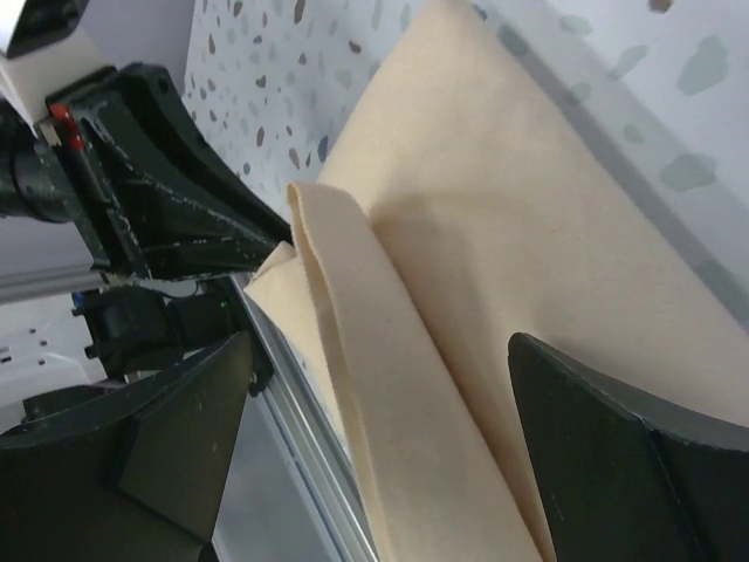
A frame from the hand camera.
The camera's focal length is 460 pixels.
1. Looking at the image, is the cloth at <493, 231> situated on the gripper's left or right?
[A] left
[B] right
[B] right
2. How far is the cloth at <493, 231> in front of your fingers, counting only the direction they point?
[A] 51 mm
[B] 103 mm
[A] 51 mm
